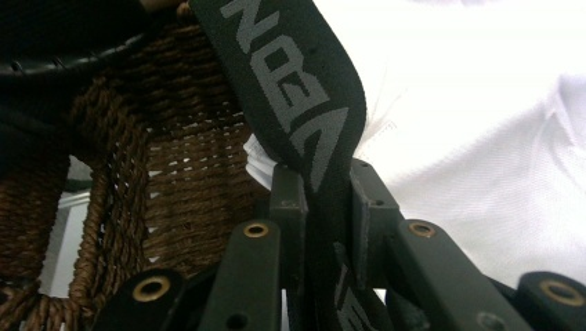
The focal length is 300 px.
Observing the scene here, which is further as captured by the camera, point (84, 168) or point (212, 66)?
point (212, 66)

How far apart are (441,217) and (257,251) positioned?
0.172 m

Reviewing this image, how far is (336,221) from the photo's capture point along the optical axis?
0.260ft

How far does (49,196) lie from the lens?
14.6cm

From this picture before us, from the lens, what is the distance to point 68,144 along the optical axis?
17.0cm

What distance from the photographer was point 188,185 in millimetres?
252

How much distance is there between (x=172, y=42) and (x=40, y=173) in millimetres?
126

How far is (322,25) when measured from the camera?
8.2cm

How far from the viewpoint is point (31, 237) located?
128mm

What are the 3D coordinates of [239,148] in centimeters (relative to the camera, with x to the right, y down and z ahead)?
(-4.8, -1.5, 27.3)

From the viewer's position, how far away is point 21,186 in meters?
0.133

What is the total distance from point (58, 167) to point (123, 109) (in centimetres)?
10.0

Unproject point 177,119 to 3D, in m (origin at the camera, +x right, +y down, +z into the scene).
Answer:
(-0.106, -0.042, 0.277)

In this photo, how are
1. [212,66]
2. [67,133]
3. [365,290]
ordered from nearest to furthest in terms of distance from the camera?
[365,290] < [67,133] < [212,66]

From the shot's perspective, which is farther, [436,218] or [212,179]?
[212,179]

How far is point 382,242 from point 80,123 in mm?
196

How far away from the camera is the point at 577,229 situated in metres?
0.181

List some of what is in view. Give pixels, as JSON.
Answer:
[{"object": "white cloth", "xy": [484, 171]}, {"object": "black elastic band", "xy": [304, 117]}]
